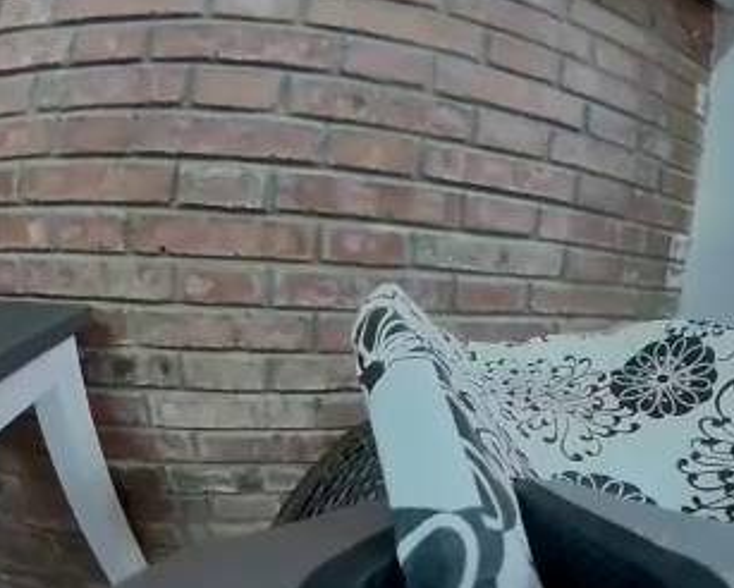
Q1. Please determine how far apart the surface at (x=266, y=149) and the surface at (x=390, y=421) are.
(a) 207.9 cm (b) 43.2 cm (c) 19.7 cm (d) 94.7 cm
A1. (b) 43.2 cm

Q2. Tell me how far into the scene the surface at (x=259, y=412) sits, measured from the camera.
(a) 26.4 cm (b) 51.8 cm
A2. (b) 51.8 cm

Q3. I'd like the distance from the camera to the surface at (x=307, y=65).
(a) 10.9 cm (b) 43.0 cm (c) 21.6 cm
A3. (b) 43.0 cm

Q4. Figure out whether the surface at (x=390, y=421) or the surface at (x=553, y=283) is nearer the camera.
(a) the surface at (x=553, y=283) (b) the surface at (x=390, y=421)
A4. (b) the surface at (x=390, y=421)

